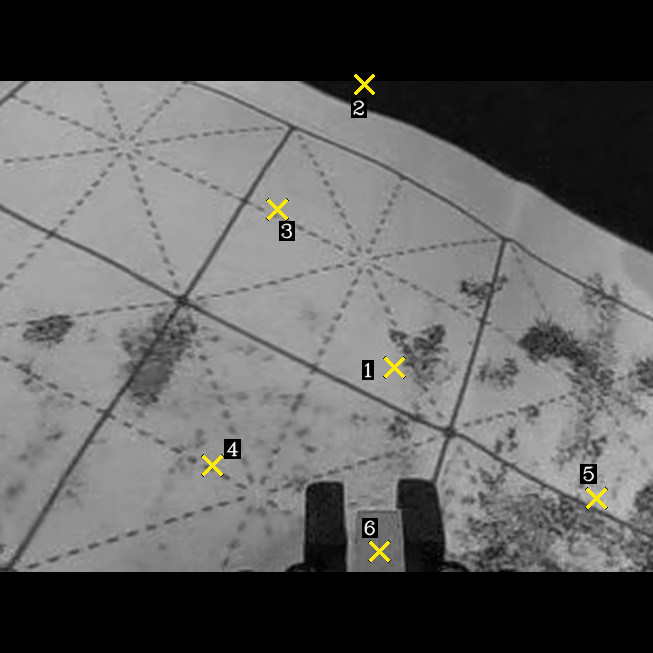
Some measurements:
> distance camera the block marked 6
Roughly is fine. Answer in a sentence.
I'd estimate 16 cm.
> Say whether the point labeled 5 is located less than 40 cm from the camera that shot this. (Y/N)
Y
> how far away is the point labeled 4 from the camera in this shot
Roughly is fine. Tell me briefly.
About 25 cm.
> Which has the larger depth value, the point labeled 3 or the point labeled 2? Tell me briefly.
The point labeled 2, I'd say.
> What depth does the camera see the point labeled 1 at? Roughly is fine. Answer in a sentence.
It's 29 cm away.
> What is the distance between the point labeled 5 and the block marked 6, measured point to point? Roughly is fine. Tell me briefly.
Approximately 15 cm.
